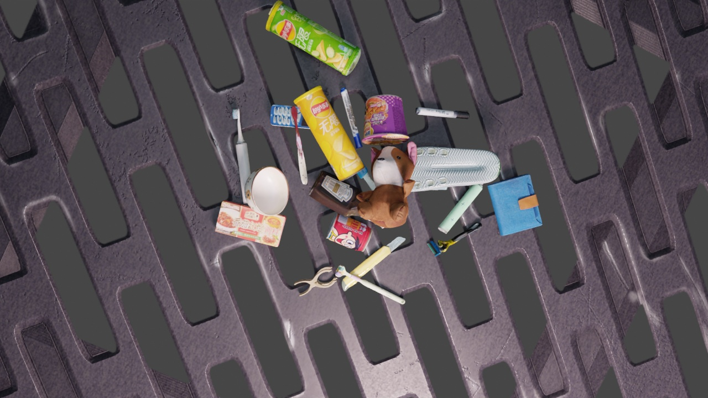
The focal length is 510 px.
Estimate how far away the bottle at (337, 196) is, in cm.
118.9
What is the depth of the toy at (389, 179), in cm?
113.7
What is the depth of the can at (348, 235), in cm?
119.4
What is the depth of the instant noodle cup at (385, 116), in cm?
116.8
